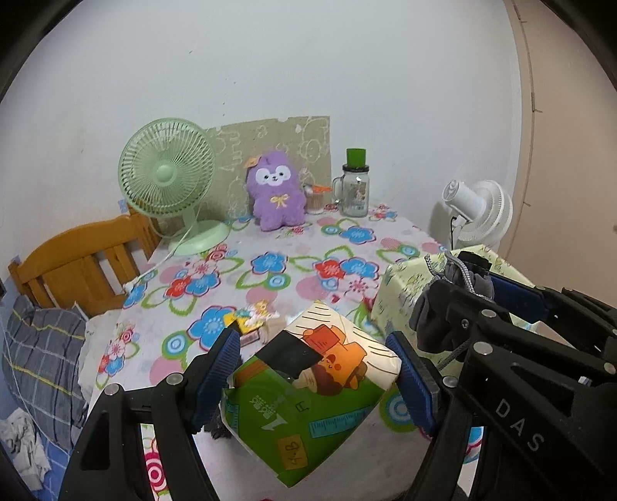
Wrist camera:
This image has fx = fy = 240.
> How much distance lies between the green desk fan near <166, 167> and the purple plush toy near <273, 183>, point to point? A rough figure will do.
28 cm
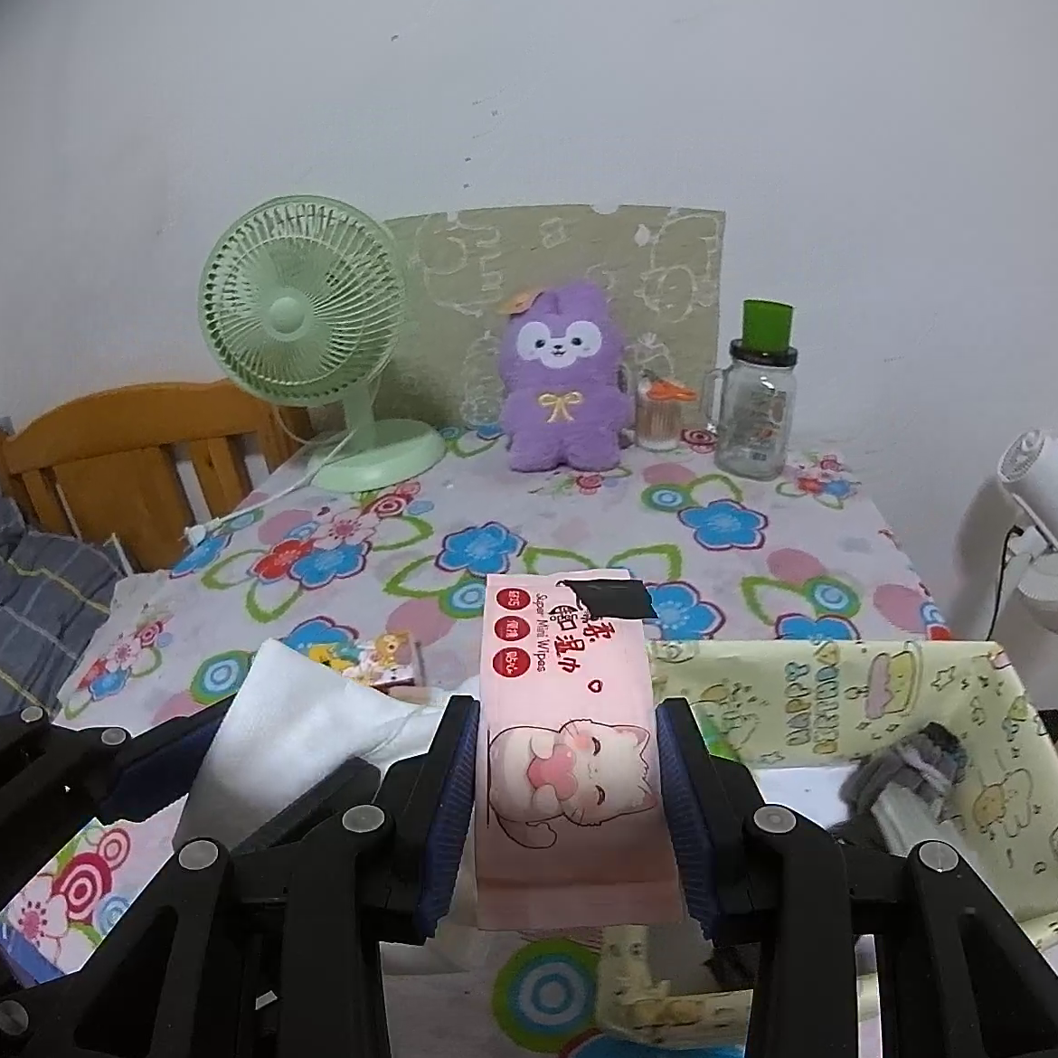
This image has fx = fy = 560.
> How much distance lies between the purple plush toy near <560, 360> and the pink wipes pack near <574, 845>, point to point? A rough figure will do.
54 cm
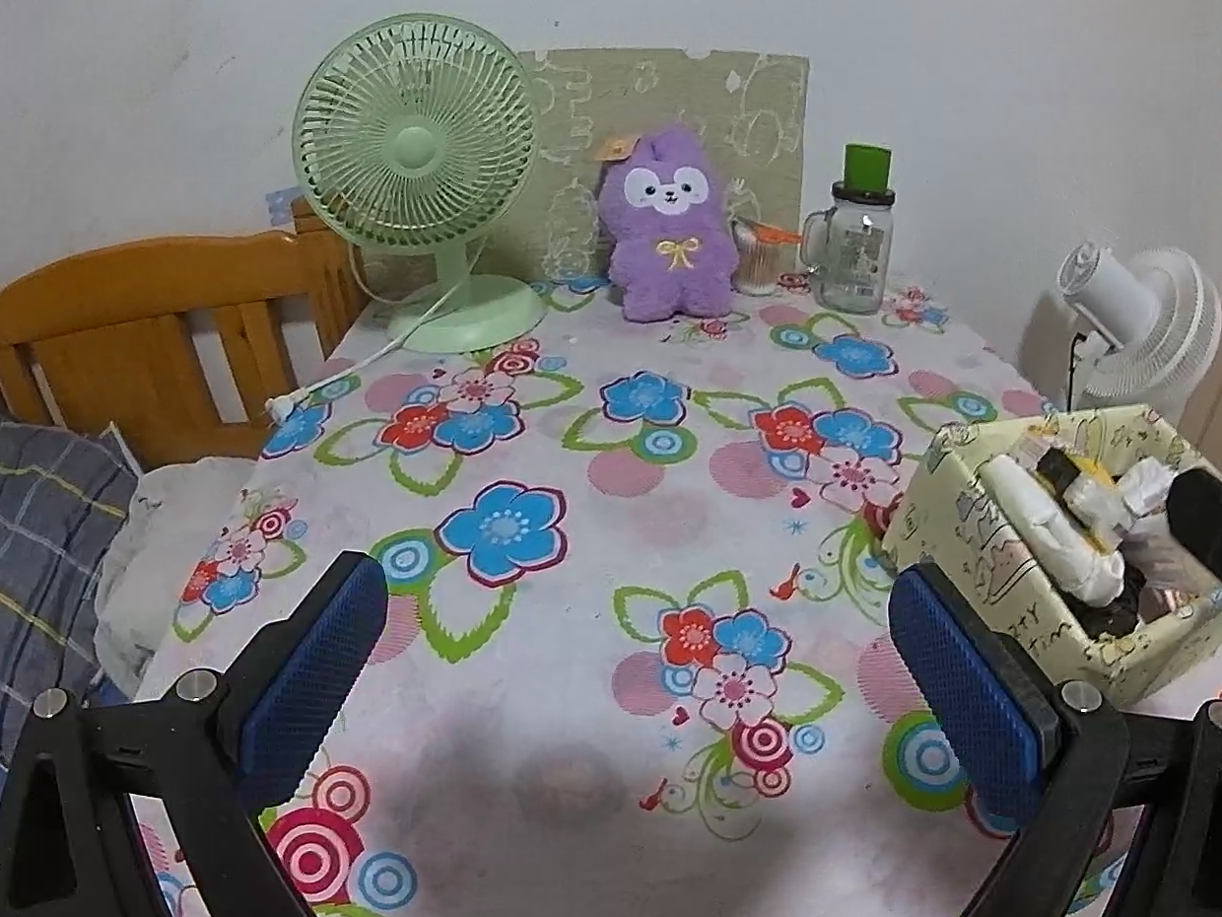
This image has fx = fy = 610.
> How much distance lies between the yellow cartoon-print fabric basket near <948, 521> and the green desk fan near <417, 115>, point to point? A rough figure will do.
47 cm
